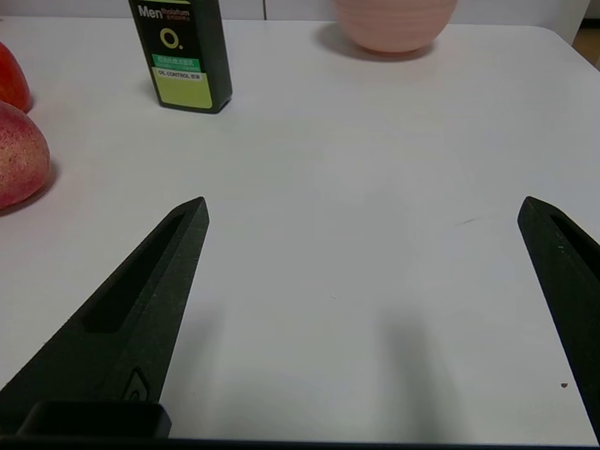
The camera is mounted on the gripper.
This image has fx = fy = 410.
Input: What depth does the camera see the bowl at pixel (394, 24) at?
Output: It's 41.4 cm away.
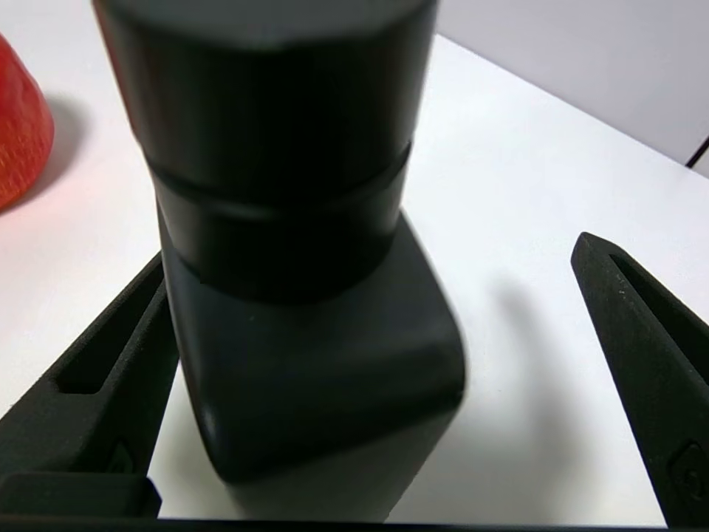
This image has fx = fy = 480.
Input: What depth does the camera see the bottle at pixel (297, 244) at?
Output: It's 5.3 cm away.
